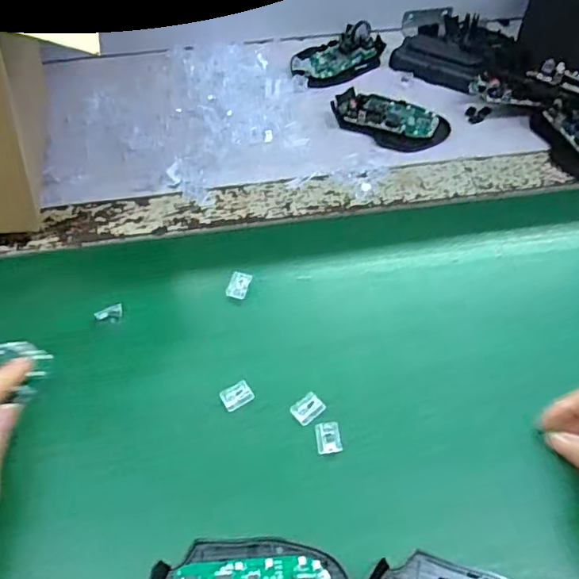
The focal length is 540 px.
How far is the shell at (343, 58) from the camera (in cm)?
60.9
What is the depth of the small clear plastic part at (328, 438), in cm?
36.0
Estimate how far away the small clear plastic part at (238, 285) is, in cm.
43.5
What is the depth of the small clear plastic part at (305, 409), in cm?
37.2
